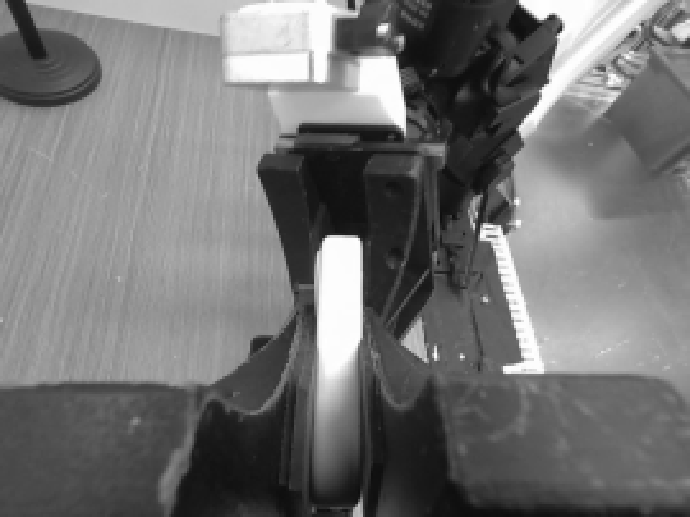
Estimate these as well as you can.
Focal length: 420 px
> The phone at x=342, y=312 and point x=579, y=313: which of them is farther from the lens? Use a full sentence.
Of the phone at x=342, y=312 and point x=579, y=313, the more remote from the camera is point x=579, y=313.
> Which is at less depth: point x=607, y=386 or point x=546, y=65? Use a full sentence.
Of point x=607, y=386 and point x=546, y=65, the shallower in depth is point x=607, y=386.
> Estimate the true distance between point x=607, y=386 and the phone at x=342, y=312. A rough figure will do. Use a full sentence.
Measured point to point, point x=607, y=386 and the phone at x=342, y=312 are 80 mm apart.
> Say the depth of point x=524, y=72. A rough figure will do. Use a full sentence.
The z-distance from the camera to point x=524, y=72 is 261 mm.
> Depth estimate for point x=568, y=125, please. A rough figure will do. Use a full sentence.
The photo places point x=568, y=125 at a depth of 664 mm.
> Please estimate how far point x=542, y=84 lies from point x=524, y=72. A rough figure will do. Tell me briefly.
Straight-line distance, point x=542, y=84 to point x=524, y=72: 27 mm.
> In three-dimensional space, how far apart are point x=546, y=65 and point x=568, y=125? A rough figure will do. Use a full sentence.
The vector from point x=546, y=65 to point x=568, y=125 has a length of 463 mm.
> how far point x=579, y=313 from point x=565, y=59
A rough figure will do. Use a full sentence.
The direct distance between point x=579, y=313 and point x=565, y=59 works out to 280 mm.
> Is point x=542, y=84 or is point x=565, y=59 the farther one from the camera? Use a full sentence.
For point x=542, y=84 versus point x=565, y=59, the deeper object is point x=565, y=59.
